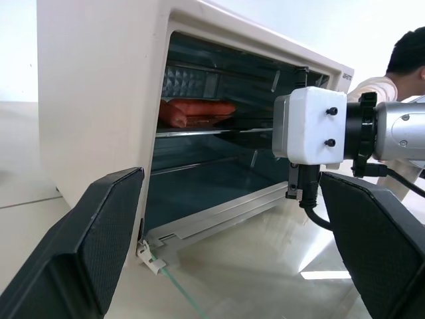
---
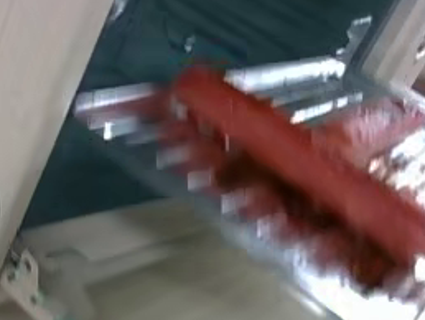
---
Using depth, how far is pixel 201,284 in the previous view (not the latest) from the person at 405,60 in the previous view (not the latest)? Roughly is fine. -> Just about 1095 millimeters.
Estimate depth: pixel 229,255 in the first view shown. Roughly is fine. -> Roughly 276 millimeters.
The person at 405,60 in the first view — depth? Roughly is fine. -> About 924 millimeters from the camera.
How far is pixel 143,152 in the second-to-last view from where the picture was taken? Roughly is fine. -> Approximately 163 millimeters.
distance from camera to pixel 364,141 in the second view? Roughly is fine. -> Roughly 270 millimeters.
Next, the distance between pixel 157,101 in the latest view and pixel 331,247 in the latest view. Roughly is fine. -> ~85 millimeters
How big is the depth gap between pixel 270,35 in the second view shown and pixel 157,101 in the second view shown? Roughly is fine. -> It's 209 millimeters farther away.
